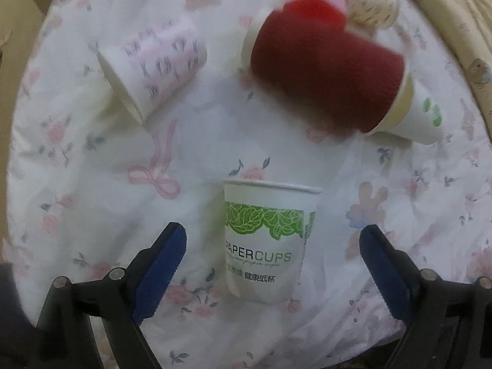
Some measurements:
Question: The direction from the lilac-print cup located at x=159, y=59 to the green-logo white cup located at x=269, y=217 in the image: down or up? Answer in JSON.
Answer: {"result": "down"}

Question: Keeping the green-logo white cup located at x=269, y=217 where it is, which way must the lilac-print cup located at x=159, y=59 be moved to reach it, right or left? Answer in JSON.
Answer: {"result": "right"}

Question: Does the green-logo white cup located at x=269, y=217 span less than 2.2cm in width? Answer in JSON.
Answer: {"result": false}

